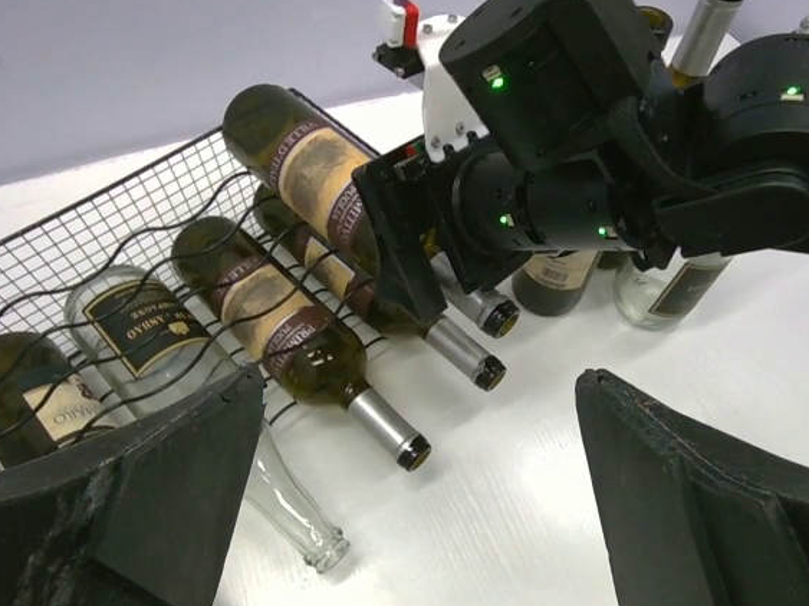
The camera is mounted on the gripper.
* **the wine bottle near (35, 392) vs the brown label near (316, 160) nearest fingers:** The brown label.
